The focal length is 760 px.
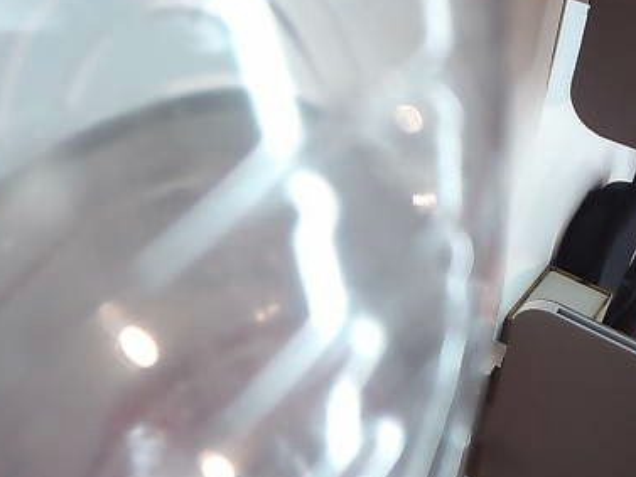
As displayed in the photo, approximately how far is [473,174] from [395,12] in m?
0.201

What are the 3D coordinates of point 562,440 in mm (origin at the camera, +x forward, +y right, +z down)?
(785, 251, 208)

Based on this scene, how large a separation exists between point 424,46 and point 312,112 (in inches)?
3.84

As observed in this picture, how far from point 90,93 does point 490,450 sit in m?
0.781

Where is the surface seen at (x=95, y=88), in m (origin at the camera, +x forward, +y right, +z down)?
(0.212, -0.061, -0.041)

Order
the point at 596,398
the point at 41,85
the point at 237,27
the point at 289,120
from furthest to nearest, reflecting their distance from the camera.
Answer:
the point at 596,398, the point at 289,120, the point at 237,27, the point at 41,85

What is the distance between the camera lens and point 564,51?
0.585 m

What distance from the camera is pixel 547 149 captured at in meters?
0.659

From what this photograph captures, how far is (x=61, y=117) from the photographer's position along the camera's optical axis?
206mm

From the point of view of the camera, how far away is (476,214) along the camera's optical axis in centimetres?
57.1

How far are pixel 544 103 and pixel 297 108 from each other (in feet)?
1.147

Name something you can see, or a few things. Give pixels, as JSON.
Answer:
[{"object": "bottle", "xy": [98, 290]}]

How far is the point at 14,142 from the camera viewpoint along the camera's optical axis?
0.645 ft

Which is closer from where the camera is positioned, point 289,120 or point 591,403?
point 289,120

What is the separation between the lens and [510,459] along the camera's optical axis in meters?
0.869

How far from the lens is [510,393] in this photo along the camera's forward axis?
806 mm

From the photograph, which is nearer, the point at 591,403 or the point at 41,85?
the point at 41,85

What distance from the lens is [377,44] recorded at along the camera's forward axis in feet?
1.123
